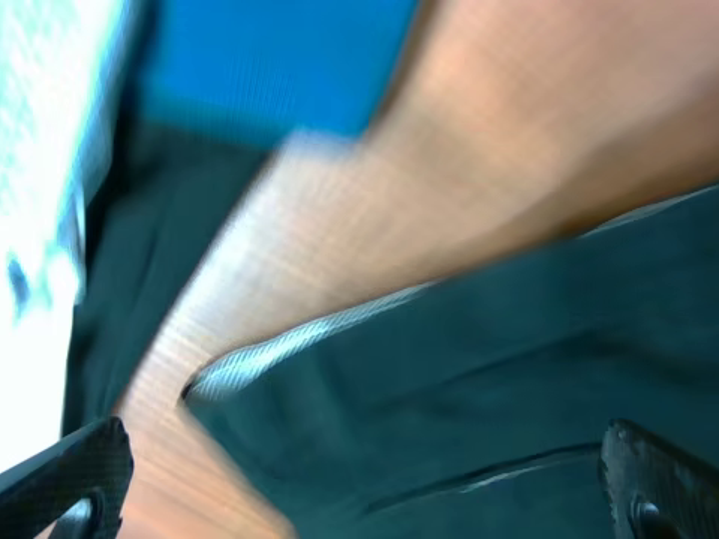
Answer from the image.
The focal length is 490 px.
distance, fingertips to the dark fabric at (662,322) (inches) = 4.7
